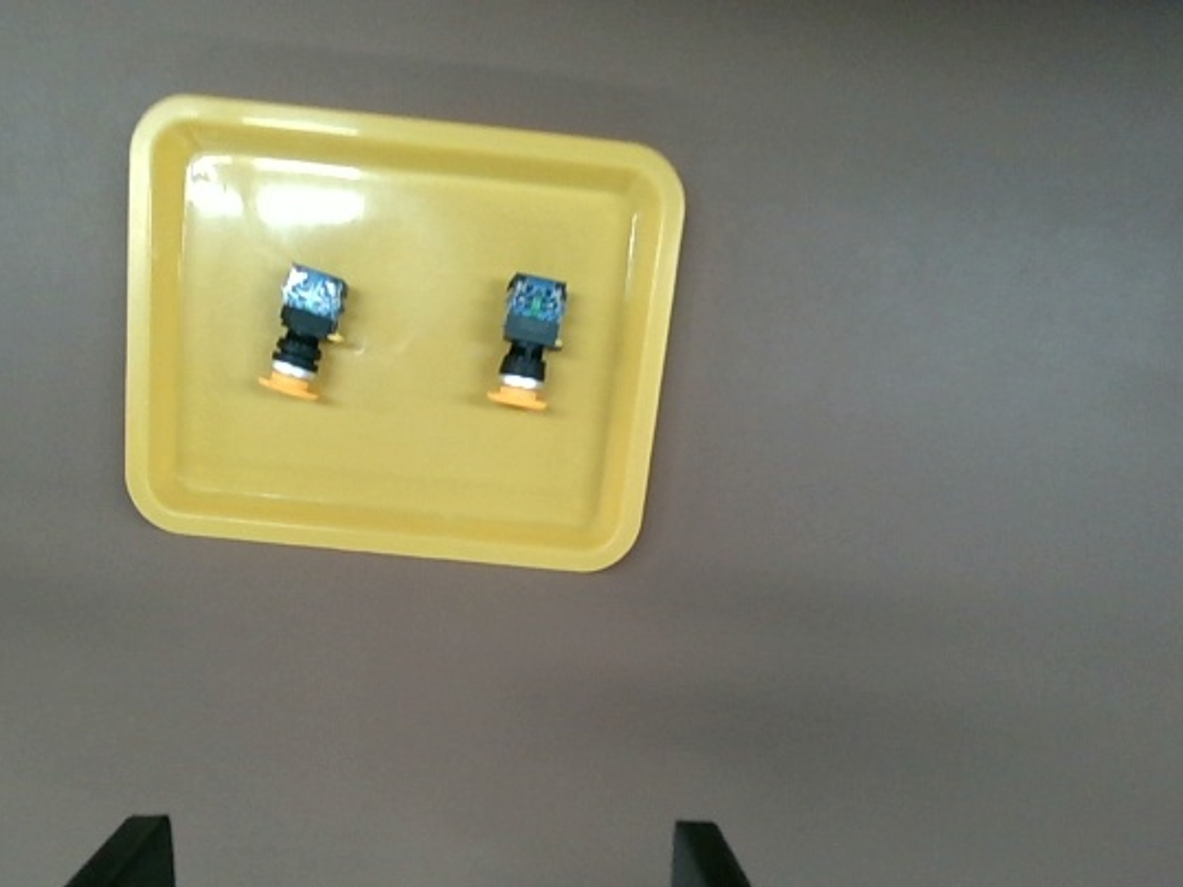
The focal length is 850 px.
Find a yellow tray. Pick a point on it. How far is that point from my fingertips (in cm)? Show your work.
Where the fingertips would meet: pixel (432, 839), depth: about 16.4 cm
Yellow tray: pixel (426, 214), depth: about 54.0 cm
Forward = object depth - fingertip depth = 54.0 - 16.4 = 37.6 cm
Right of the fingertips: about -2.8 cm
Down from the fingertips: about -26.1 cm
Straight-line distance = sqrt(forward^2 + right^2 + down^2) = sqrt(37.6^2 + (-2.8)^2 + (-26.1)^2) = 45.9 cm
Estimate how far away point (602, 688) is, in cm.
60.4
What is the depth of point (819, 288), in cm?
54.9
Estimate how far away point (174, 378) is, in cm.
55.6
